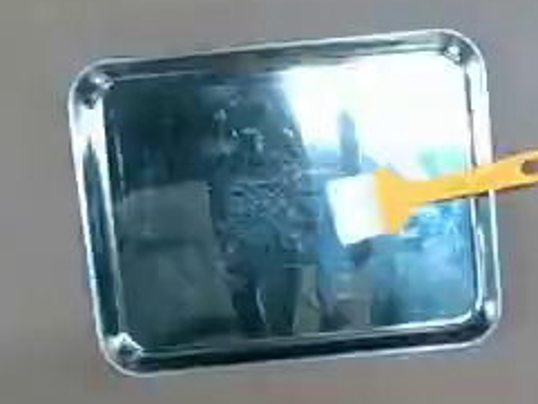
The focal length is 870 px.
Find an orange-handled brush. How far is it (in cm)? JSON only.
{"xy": [427, 188], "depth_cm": 56.6}
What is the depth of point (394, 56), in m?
0.563
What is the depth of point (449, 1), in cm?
56.3
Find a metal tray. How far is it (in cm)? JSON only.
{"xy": [128, 322], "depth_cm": 57.8}
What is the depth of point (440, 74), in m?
0.565
